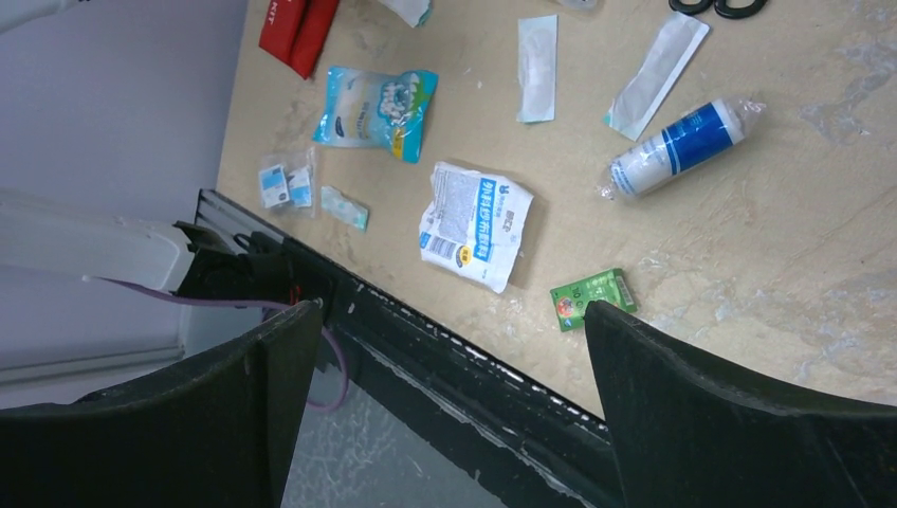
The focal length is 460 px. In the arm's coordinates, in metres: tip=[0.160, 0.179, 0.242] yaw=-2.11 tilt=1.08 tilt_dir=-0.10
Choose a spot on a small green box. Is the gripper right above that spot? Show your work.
Small green box: pixel (605, 288)
Going straight down, the gripper lands at: (658, 288)
Error right in the picture: about -0.032 m
Error up in the picture: about -0.001 m
Picture right, in the arm's axes = (cos(yaw), sin(yaw)) = (cos(-2.11), sin(-2.11)) = (-0.513, -0.858)
Picture up, in the arm's axes = (-sin(yaw), cos(yaw)) = (0.858, -0.513)
Move = error right * picture right + error up * picture up = -0.032 * (-0.513, -0.858) + (-0.001) * (0.858, -0.513) = (0.016, 0.028) m
New position = tip + move = (0.160, 0.179) + (0.016, 0.028) = (0.176, 0.207) m
Distance to move = sqrt(0.016^2 + 0.028^2) = 0.032 m
Lined up (within 0.02 m)? 0.032 >= 0.02, so no
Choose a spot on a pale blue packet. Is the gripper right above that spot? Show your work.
Pale blue packet: pixel (378, 103)
Going straight down, the gripper lands at: (658, 288)
Error right in the picture: about -0.271 m
Error up in the picture: about 0.192 m
Picture right, in the arm's axes = (cos(yaw), sin(yaw)) = (cos(-2.11), sin(-2.11)) = (-0.513, -0.858)
Picture up, in the arm's axes = (-sin(yaw), cos(yaw)) = (0.858, -0.513)
Move = error right * picture right + error up * picture up = -0.271 * (-0.513, -0.858) + 0.192 * (0.858, -0.513) = (0.304, 0.134) m
New position = tip + move = (0.160, 0.179) + (0.304, 0.134) = (0.464, 0.313) m
Distance to move = sqrt(0.304^2 + 0.134^2) = 0.332 m
Lined up (within 0.02 m)? 0.332 >= 0.02, so no
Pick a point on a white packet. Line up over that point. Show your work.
White packet: pixel (683, 32)
Going straight down, the gripper lands at: (658, 288)
Error right in the picture: about 0.022 m
Error up in the picture: about 0.180 m
Picture right, in the arm's axes = (cos(yaw), sin(yaw)) = (cos(-2.11), sin(-2.11)) = (-0.513, -0.858)
Picture up, in the arm's axes = (-sin(yaw), cos(yaw)) = (0.858, -0.513)
Move = error right * picture right + error up * picture up = 0.022 * (-0.513, -0.858) + 0.180 * (0.858, -0.513) = (0.143, -0.111) m
New position = tip + move = (0.160, 0.179) + (0.143, -0.111) = (0.303, 0.068) m
Distance to move = sqrt(0.143^2 + (-0.111)^2) = 0.181 m
Lined up to begin with (within 0.02 m)? 0.181 >= 0.02, so no
